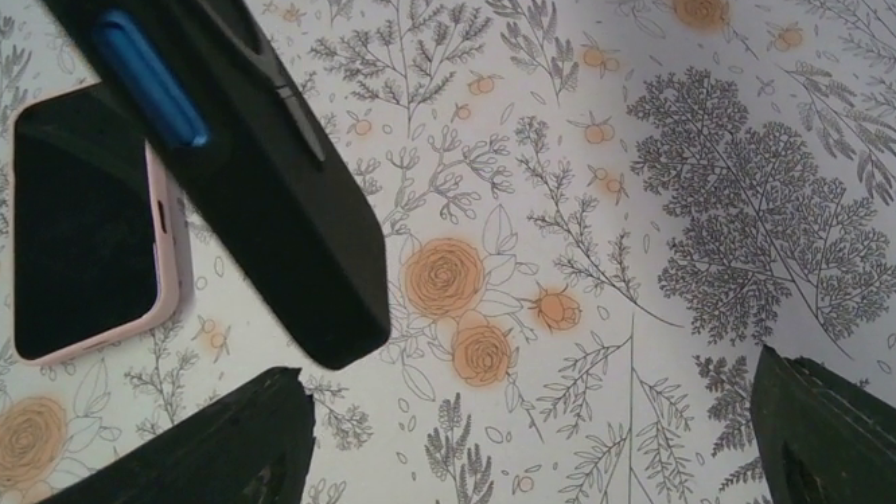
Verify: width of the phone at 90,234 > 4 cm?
yes
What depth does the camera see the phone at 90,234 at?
approximately 28.5 cm
